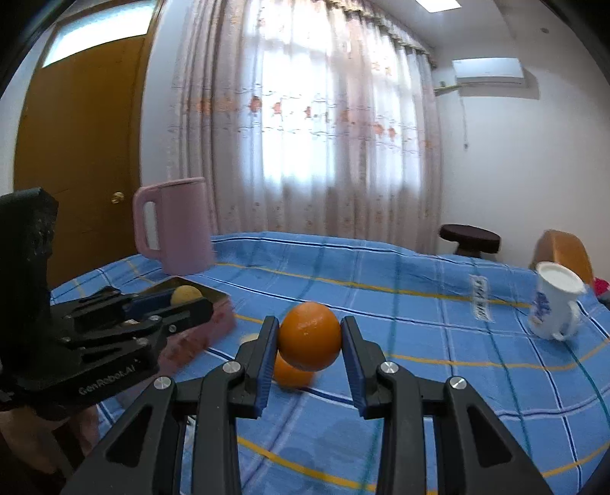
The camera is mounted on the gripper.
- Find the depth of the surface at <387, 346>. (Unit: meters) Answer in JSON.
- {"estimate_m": 0.257}
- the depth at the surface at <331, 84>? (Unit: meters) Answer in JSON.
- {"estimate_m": 1.191}
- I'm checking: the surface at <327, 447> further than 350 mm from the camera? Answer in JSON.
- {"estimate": false}
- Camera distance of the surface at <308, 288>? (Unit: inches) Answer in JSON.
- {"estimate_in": 16.1}
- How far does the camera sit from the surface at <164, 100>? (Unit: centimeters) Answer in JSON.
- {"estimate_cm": 74.8}
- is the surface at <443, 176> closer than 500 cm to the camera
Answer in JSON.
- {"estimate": true}
